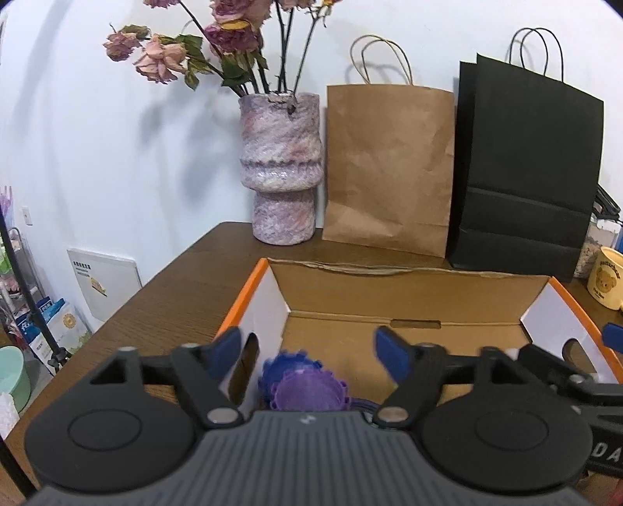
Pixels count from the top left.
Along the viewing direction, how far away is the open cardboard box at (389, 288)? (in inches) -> Close to 11.4 inches.
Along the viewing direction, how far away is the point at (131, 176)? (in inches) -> Close to 24.7 inches.
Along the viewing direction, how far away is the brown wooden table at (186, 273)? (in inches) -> Close to 16.0 inches.
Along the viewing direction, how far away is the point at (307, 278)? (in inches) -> Close to 11.7 inches.
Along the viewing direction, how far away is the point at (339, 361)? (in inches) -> Close to 10.4 inches.
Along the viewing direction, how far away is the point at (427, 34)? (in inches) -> Close to 14.0 inches.
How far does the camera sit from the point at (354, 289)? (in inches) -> 11.7 inches, roughly.
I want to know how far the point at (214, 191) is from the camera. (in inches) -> I'd say 23.5 inches.
